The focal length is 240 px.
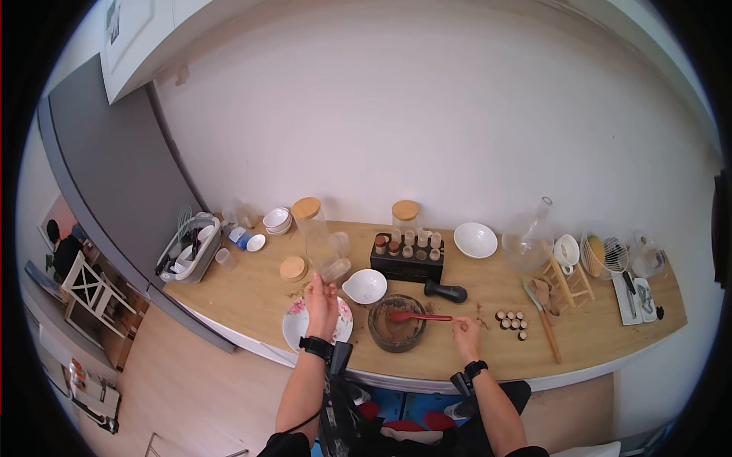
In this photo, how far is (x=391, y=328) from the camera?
535mm

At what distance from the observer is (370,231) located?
0.873 metres

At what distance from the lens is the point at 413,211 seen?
2.372 ft

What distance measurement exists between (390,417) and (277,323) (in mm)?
728

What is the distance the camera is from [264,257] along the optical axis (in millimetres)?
832

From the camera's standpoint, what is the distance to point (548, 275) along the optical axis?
24.53 inches

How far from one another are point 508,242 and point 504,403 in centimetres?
49.9

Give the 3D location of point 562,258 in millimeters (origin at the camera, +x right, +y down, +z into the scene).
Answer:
(607, 93, 573)

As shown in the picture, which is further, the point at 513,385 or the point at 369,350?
the point at 513,385

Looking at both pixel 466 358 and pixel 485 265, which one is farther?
pixel 485 265

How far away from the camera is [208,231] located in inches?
32.15

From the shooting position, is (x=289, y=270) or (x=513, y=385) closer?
(x=289, y=270)

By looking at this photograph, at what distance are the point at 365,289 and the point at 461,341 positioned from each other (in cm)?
31.0

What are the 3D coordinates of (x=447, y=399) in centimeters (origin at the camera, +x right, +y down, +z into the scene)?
(36.5, 84.9, 90.5)

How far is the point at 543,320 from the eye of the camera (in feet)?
1.704

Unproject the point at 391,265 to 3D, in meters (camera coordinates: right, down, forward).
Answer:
(0.050, 0.103, 0.675)

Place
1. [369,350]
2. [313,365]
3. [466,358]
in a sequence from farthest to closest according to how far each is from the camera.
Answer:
1. [369,350]
2. [466,358]
3. [313,365]

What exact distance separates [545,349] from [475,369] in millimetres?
303

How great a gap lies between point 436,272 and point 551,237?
0.391 meters

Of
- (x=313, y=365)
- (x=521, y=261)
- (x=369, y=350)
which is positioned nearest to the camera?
(x=313, y=365)

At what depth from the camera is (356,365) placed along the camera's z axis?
531 mm

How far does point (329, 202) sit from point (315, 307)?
1.677 ft

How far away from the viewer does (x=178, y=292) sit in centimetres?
72.7
